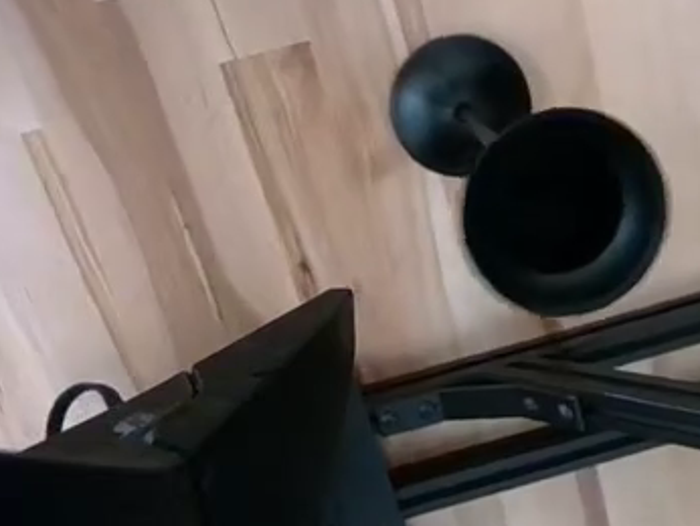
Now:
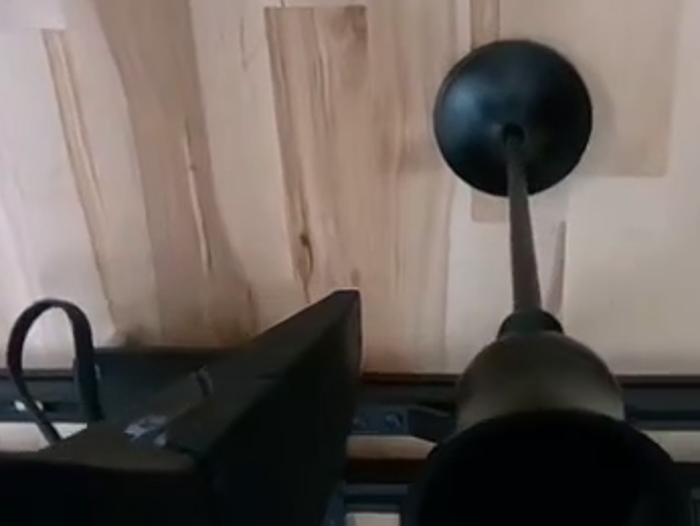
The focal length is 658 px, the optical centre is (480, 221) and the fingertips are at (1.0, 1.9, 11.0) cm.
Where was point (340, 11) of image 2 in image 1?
[287, 50]
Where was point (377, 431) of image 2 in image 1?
[411, 425]
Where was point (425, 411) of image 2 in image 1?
[456, 391]
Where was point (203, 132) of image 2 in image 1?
[188, 188]
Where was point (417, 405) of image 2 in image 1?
[446, 388]
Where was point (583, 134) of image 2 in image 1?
[525, 98]
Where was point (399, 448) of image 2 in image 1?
[440, 440]
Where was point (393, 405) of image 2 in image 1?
[422, 395]
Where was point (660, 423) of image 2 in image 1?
[663, 346]
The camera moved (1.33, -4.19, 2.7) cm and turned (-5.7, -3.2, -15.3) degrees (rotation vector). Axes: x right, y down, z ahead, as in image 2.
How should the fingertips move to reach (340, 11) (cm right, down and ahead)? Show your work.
Same point in image 1: (287, 50)
Lens distortion: small
Without the rotation = (287, 50) rotated by (5.7, 3.2, 15.3) degrees = (381, -60)
Shift in y = -60 - 11 = -71 px
Pixels from centre = -60 - 221 = -281 px
Depth = (focal length · move down - pixels from centre · move ahead) / shift = (658 · (-4.19) - (-281) · 2.7) / (-71) = (-2757.02 - (-758.7)) / (-71) = -1998.32 / (-71) = 28.1 cm
Right of the camera = (x - centre x) · depth / focal length = (340 - 480) · 28.1 / 658 = -6.0 cm
Down from the camera = (y - centre y) · depth / focal length = (11 - 221) · 28.1 / 658 = -9.0 cm
From the fingertips = (right, down, depth) - fingertips = (-6.0, -9.0, 28.1) - (1.0, 1.9, 11.0) = (-7.0, -10.9, 17.1) cm
Between the fingers? no
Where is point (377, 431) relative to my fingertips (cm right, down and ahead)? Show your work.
Same point in image 1: (411, 425)
Lens distortion: small
Without the rotation = (411, 425) rotated by (5.7, 3.2, 15.3) degrees = (408, 335)
Shift in y = 335 - 431 = -96 px
Pixels from centre = 335 - 221 = 114 px
Depth = (focal length · move down - pixels from centre · move ahead) / shift = (658 · (-4.19) - 114 · 2.7) / (-96) = (-2757.02 - 307.8) / (-96) = -3064.82 / (-96) = 31.9 cm
Right of the camera = (x - centre x) · depth / focal length = (377 - 480) · 31.9 / 658 = -5.0 cm
Down from the camera = (y - centre y) · depth / focal length = (431 - 221) · 31.9 / 658 = 10.2 cm
From the fingertips = (right, down, depth) - fingertips = (-5.0, 10.2, 31.9) - (1.0, 1.9, 11.0) = (-6.0, 8.3, 20.9) cm
Between the fingers? no
